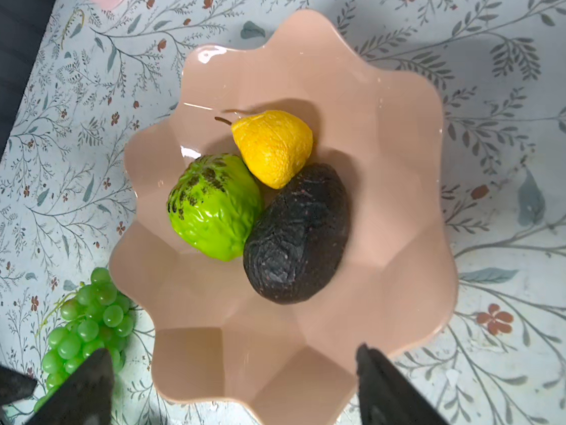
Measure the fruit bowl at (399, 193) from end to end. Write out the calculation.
True size ~ 22.9 cm
Endpoints: (183, 403), (387, 70)
Apparent size = sqrt((387 - 183)**2 + (403 - 70)**2) = 391 px
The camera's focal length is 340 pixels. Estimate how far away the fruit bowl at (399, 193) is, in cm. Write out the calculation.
Distance = focal length * true size / apparent size = 340 * 22.9 / 391 = 19.9 cm
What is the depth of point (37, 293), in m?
0.446
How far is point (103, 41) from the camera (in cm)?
48.9
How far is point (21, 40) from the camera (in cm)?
62.9
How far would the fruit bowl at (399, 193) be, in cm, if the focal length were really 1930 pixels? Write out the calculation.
Distance = focal length * true size / apparent size = 1930 * 22.9 / 391 = 113.0 cm
